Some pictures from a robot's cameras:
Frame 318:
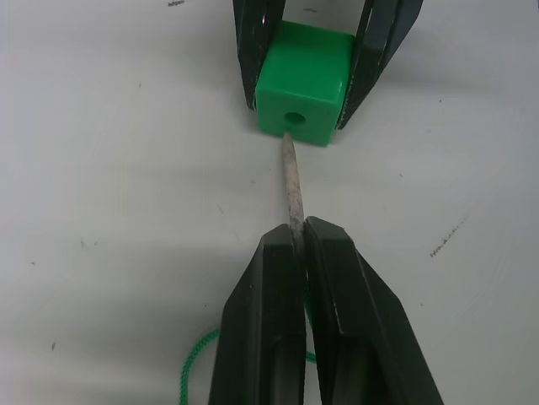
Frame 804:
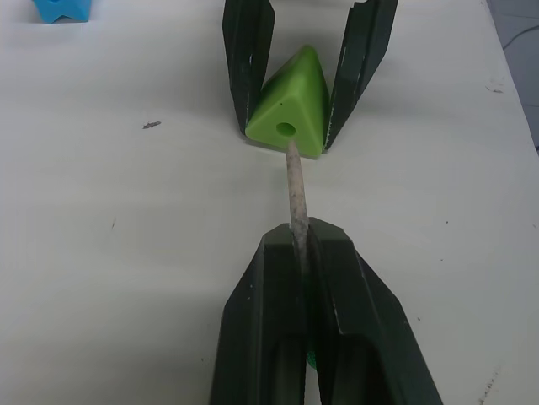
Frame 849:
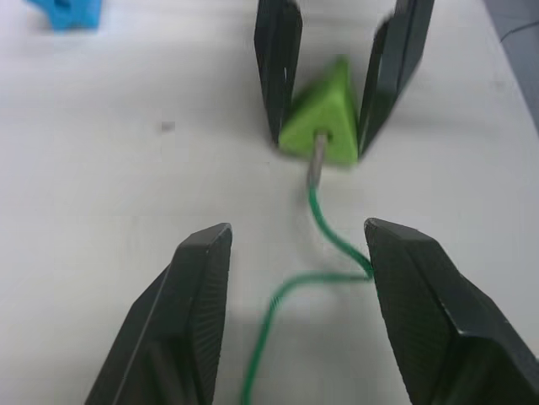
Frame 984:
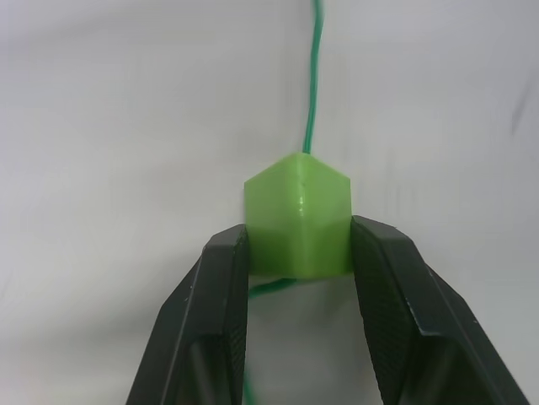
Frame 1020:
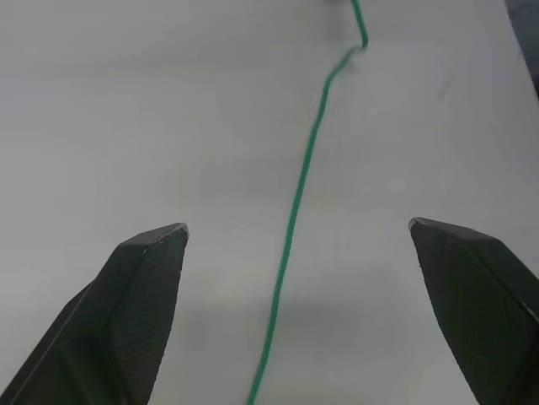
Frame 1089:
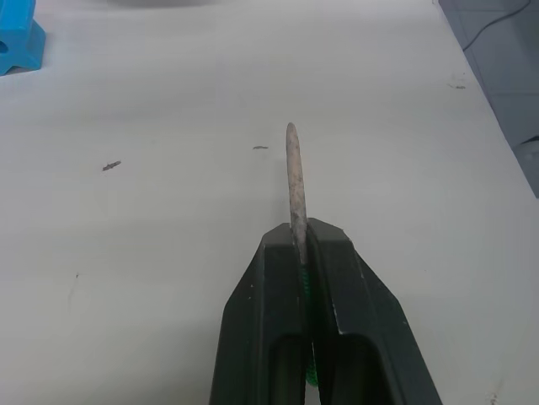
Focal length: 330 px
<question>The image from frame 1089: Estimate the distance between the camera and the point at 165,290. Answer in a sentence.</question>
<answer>The camera is 0.108 m from the point at 165,290.</answer>
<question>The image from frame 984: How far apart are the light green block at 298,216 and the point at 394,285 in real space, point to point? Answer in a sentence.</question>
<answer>It comes to 0.029 m.</answer>
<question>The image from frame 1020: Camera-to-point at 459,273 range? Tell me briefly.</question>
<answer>About 0.073 m from the camera.</answer>
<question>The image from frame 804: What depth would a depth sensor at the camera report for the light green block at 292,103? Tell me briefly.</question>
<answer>Depth: 0.116 m.</answer>
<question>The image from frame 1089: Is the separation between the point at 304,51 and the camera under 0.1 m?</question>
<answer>no</answer>
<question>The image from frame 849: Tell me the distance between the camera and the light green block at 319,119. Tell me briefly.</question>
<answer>About 0.121 m from the camera.</answer>
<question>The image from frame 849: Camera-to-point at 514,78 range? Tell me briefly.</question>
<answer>0.161 m or so.</answer>
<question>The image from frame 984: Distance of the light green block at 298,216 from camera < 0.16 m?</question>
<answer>yes</answer>
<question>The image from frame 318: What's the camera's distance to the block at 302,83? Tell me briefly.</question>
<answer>Depth: 0.102 m.</answer>
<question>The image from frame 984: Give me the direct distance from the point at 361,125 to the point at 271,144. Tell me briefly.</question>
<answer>About 0.032 m.</answer>
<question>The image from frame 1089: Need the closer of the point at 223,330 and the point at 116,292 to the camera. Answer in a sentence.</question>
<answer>The point at 223,330 is in front.</answer>
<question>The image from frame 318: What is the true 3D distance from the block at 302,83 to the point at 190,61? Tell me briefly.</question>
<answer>Around 0.059 m.</answer>
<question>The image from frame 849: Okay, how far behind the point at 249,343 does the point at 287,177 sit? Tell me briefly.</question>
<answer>Something like 0.033 m.</answer>
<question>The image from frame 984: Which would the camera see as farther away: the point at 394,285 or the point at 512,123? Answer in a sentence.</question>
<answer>The point at 512,123 sits farther back.</answer>
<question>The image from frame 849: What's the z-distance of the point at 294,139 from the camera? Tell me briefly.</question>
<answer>Depth: 0.128 m.</answer>
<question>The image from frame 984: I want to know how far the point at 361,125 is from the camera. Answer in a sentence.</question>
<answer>The point at 361,125 sits about 0.116 m away.</answer>
